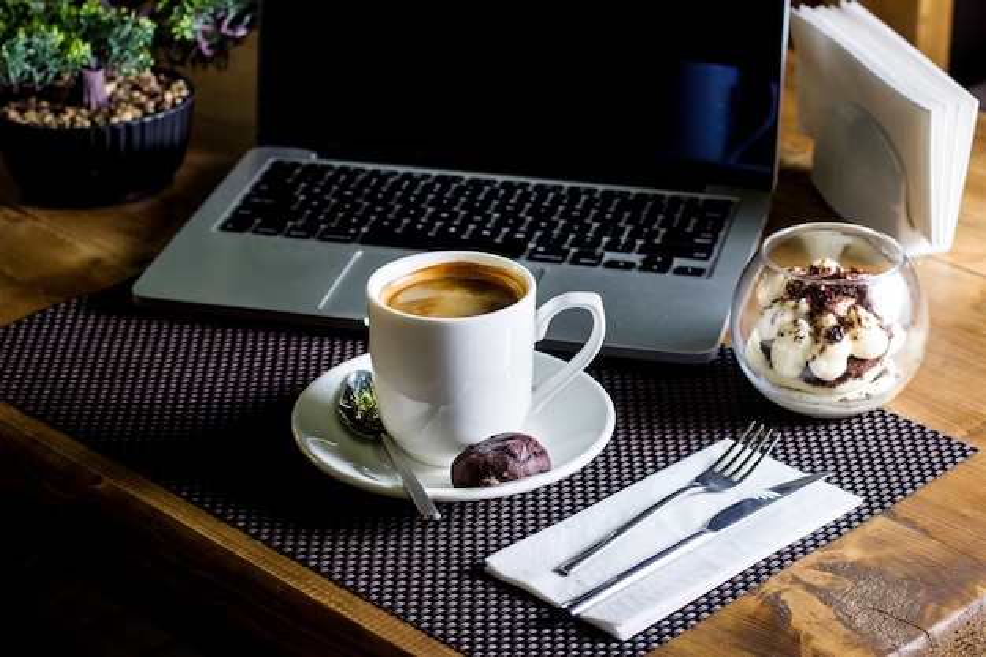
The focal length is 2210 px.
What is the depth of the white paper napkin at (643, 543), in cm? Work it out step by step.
Opposite edges: (485, 569), (859, 499)
Actual size parallel to the image plane ~ 16.8 cm
Size in pixels = sqrt((859 - 485)**2 + (569 - 499)**2) = 380 px
Depth = focal length * actual size / size in pixels = 2210 * 16.8 / 380 = 97.7 cm
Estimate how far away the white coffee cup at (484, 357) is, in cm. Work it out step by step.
Opposite edges: (368, 339), (604, 339)
Actual size parallel to the image plane ~ 11.0 cm
Size in pixels = 604 - 368 = 236 px
Depth = focal length * actual size / size in pixels = 2210 * 11.0 / 236 = 103.0 cm
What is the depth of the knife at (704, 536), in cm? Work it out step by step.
Opposite edges: (564, 609), (810, 474)
Actual size parallel to the image plane ~ 12.4 cm
Size in pixels = sqrt((810 - 564)**2 + (609 - 474)**2) = 281 px
Depth = focal length * actual size / size in pixels = 2210 * 12.4 / 281 = 97.5 cm
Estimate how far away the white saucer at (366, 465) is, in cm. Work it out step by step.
Opposite edges: (290, 431), (615, 426)
Actual size parallel to the image plane ~ 15.3 cm
Size in pixels = sqrt((615 - 290)**2 + (431 - 426)**2) = 325 px
Depth = focal length * actual size / size in pixels = 2210 * 15.3 / 325 = 104.0 cm
